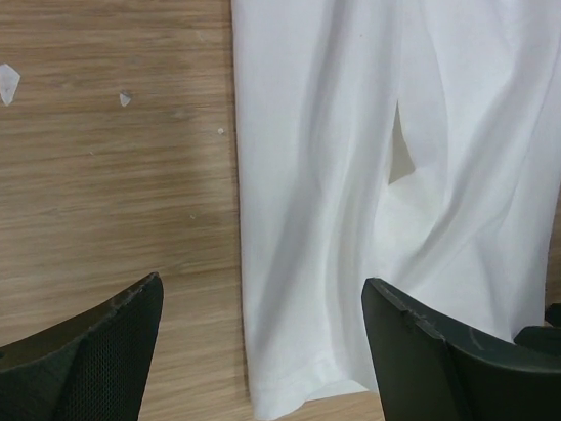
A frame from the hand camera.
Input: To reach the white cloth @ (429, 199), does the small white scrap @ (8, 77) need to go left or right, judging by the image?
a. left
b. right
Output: b.
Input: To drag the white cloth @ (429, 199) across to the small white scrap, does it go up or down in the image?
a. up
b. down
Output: a.
